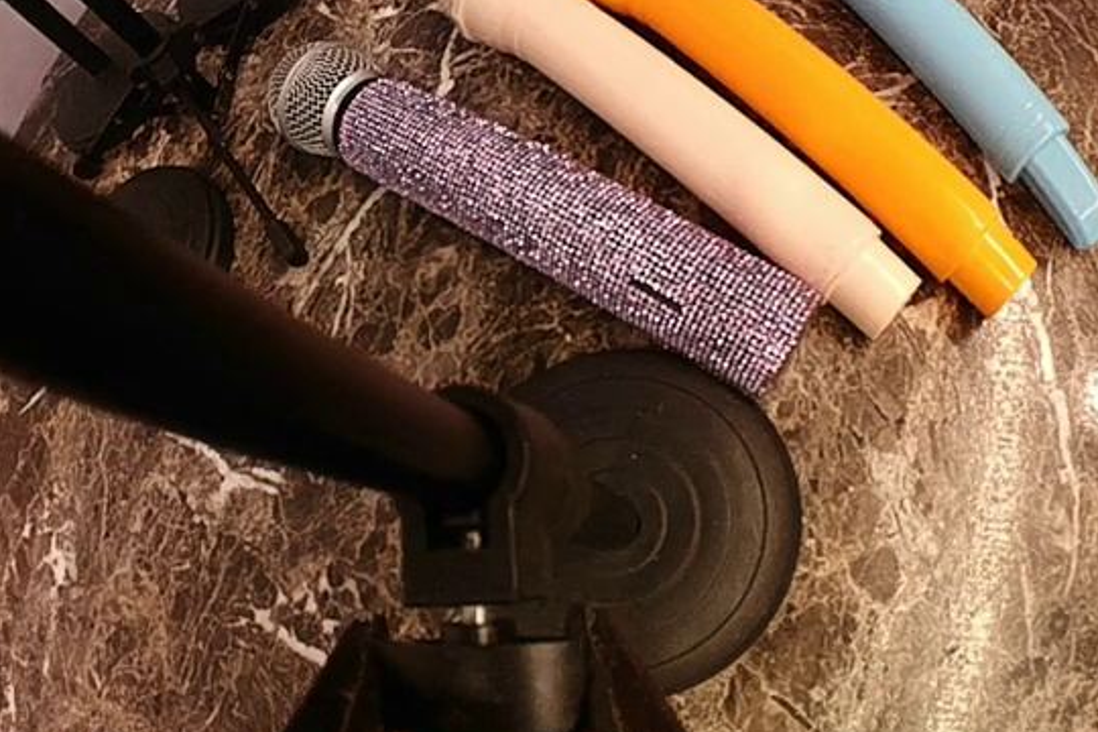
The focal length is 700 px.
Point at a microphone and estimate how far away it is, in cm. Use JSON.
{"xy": [700, 293], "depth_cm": 19.3}
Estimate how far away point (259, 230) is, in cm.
31.4
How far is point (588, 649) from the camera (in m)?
0.08
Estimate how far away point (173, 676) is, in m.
0.24
